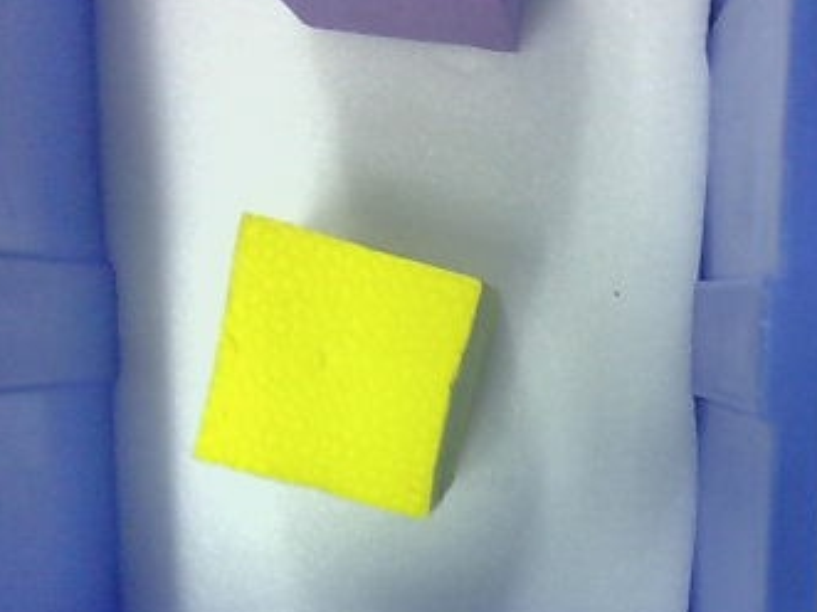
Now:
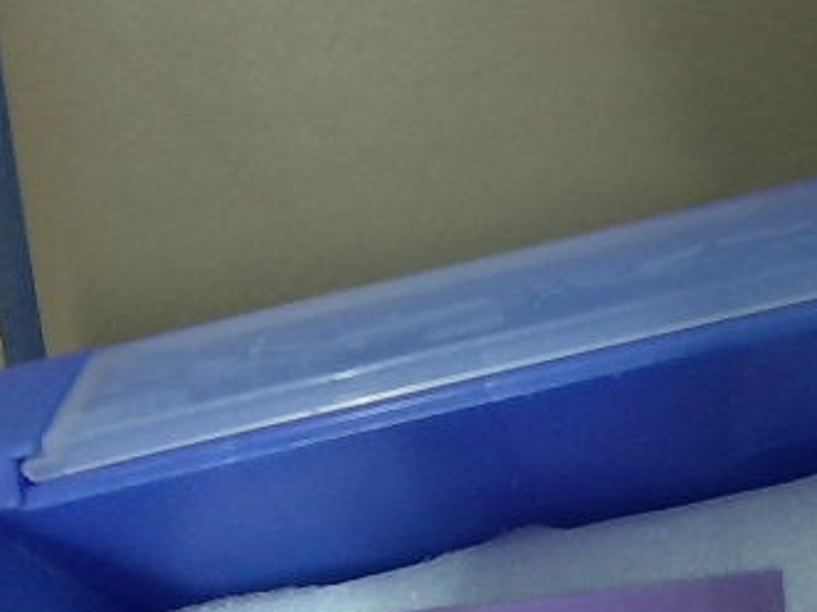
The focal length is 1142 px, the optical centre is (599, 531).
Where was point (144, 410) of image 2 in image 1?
out of view
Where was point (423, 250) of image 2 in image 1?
out of view
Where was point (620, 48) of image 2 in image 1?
out of view
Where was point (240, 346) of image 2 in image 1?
out of view
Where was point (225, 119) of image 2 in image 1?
out of view
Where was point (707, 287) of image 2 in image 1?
out of view
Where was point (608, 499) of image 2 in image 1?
out of view
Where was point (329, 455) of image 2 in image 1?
out of view
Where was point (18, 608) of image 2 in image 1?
out of view
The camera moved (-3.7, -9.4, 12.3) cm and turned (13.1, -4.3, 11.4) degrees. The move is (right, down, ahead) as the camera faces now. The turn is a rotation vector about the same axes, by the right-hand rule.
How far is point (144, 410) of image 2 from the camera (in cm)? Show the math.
Match in image 1: out of view, so can't triangulate
Depth ~ 19.2 cm
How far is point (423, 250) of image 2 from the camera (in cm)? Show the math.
Match in image 1: out of view, so can't triangulate
Depth ~ 26.4 cm
